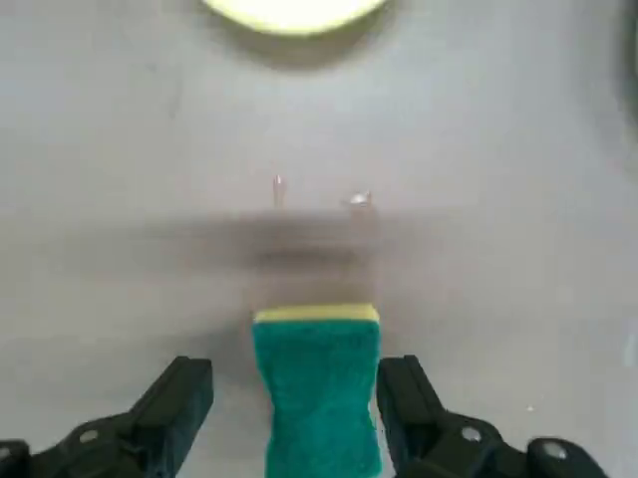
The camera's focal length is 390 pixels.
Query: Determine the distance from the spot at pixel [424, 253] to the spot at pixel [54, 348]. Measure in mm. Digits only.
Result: 232
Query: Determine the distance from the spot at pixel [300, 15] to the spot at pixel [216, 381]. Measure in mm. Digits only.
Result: 214
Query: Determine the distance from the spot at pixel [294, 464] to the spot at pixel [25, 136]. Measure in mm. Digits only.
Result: 232
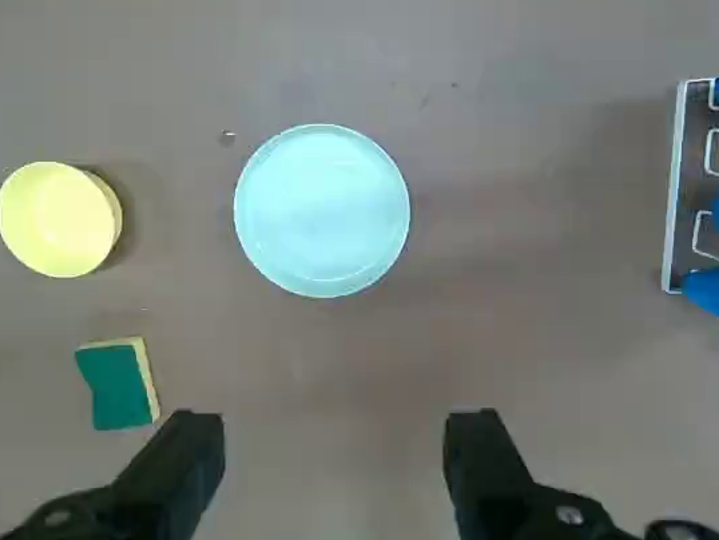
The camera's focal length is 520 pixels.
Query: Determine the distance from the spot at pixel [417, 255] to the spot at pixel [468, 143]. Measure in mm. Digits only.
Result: 131
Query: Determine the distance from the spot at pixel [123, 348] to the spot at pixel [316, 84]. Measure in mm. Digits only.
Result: 357
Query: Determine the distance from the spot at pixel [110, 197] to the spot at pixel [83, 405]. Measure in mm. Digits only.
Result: 268
